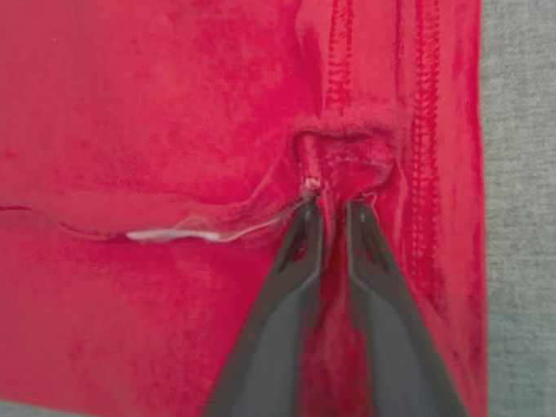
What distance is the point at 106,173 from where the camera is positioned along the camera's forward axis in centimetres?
13.0

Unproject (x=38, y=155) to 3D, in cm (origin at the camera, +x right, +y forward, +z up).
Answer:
(-8.1, 14.3, 1.8)

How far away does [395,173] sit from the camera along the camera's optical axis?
0.324 feet

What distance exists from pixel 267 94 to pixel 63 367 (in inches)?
4.00

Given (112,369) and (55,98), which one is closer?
(112,369)

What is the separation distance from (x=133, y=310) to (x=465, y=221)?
95 mm

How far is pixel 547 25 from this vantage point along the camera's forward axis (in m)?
0.094

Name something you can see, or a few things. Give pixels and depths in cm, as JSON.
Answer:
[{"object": "garment", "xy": [83, 87], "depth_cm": 14.0}, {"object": "stitched hem", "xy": [427, 87], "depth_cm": 10.0}]

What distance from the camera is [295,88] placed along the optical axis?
11.2 cm

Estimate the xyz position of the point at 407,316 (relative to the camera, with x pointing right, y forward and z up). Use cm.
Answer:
(2.3, 7.0, -1.9)

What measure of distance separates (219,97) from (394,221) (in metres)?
0.063

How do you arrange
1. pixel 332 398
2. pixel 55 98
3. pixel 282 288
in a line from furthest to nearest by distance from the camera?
1. pixel 55 98
2. pixel 332 398
3. pixel 282 288

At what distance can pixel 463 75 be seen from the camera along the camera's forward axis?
0.323 feet

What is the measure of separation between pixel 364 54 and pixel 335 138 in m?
0.025

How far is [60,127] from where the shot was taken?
141 mm

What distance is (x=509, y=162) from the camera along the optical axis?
9.3 centimetres

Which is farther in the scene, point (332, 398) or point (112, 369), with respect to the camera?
point (112, 369)

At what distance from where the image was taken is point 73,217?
0.131 meters
